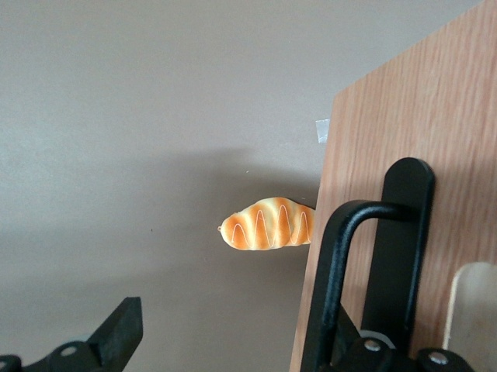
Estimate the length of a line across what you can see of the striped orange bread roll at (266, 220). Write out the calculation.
Real size ≈ 6.0 cm
Edges: (263, 199), (270, 249)
Size in pixels = √((270 − 263)² + (249 − 199)²) = 50 px
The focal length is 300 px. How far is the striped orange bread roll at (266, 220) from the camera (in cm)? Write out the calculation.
Depth = focal length × real size ÷ size in pixels = 300 × 6.0 ÷ 50 = 36.0 cm
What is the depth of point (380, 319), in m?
0.142
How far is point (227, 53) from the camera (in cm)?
37.0
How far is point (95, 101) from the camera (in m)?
0.343
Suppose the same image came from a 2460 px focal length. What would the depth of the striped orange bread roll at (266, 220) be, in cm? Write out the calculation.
Depth = focal length × real size ÷ size in pixels = 2460 × 6.0 ÷ 50 = 295.2 cm
